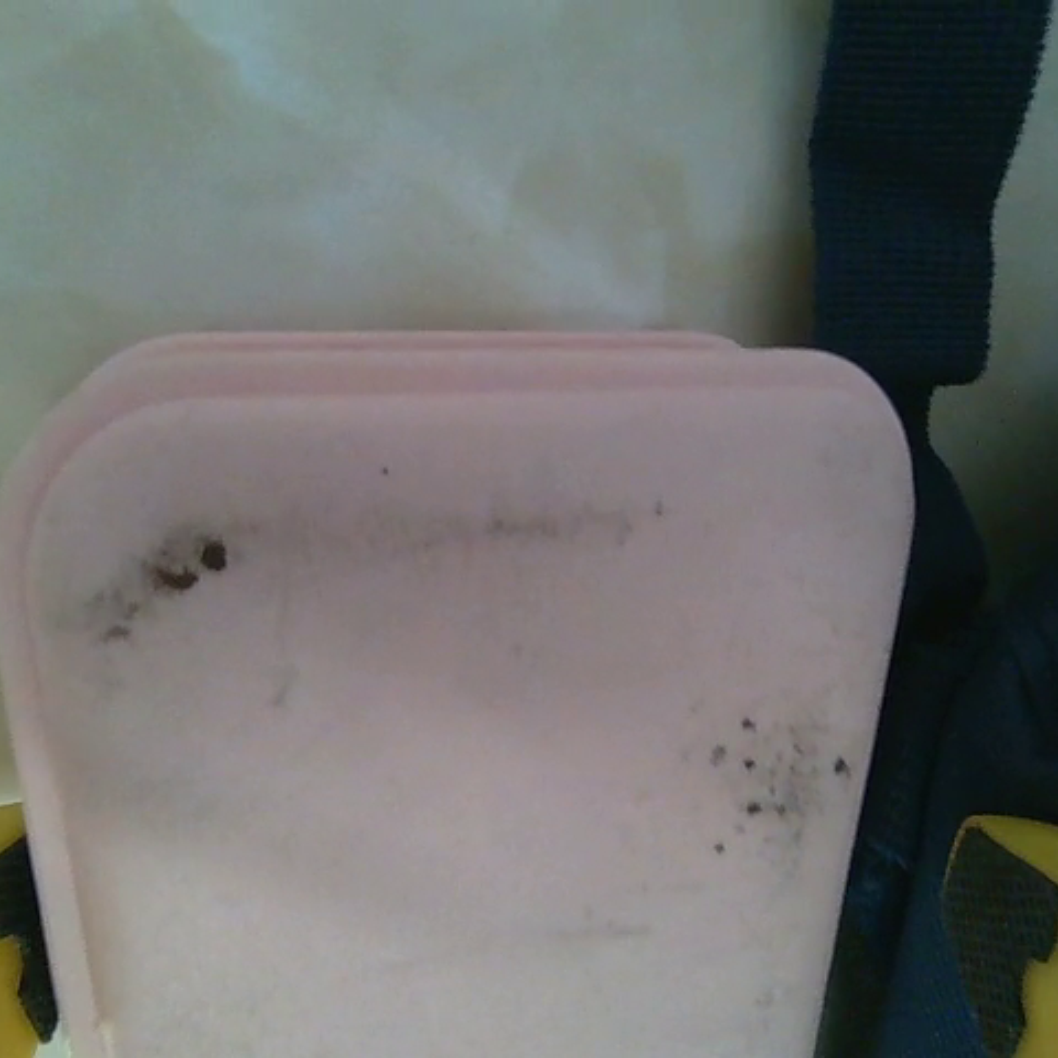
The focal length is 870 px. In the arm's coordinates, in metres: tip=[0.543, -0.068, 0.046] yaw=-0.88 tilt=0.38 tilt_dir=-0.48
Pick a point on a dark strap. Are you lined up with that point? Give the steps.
Dark strap: at (924, 199)
Going straight down, the gripper lands at: (517, 852)
Error right in the picture: about 0.053 m
Error up in the picture: about 0.069 m
Picture right, in the arm's axes = (cos(yaw), sin(yaw)) = (cos(-0.88), sin(-0.88)) = (0.637, -0.771)
Picture up, in the arm's axes = (-sin(yaw), cos(yaw)) = (0.771, 0.637)
Move = error right * picture right + error up * picture up = 0.053 * (0.637, -0.771) + 0.069 * (0.771, 0.637) = (0.087, 0.003) m
New position = tip + move = (0.543, -0.068) + (0.087, 0.003) = (0.630, -0.065) m
Length of the move = sqrt(0.087^2 + 0.003^2) = 0.087 m
Lined up (within 0.02 m)? 0.087 >= 0.02, so no
